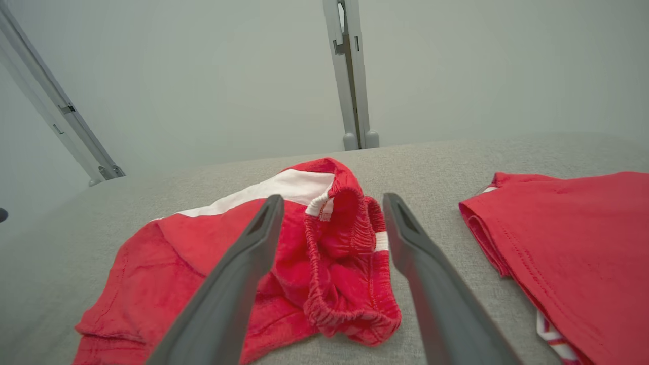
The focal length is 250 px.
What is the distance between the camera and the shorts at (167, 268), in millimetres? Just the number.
245
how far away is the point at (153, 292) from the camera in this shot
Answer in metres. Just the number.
0.228
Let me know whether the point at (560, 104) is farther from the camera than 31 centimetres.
yes
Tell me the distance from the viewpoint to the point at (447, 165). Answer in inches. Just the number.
13.2
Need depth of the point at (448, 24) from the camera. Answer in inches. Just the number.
22.8
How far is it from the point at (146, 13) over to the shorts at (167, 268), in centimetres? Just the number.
77.6
